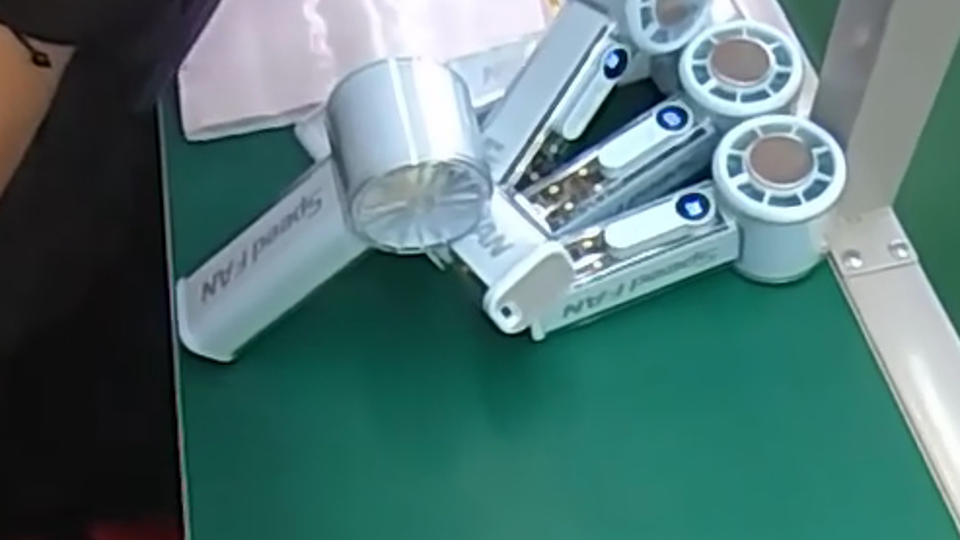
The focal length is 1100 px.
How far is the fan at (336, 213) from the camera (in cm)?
44.7
